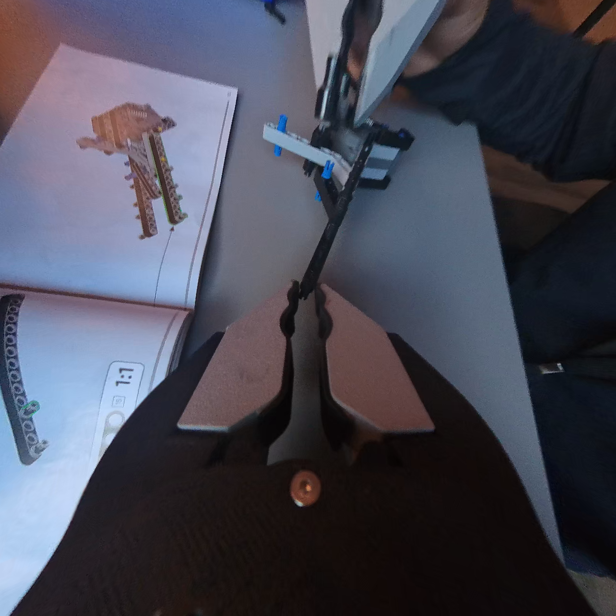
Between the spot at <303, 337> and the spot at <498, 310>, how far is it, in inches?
6.5 in
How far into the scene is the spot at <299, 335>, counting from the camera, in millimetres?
164 mm
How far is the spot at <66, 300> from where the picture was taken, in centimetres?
12.5 cm
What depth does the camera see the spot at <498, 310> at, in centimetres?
20.9 cm
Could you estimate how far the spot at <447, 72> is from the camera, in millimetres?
232 mm
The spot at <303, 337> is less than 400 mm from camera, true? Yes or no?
yes
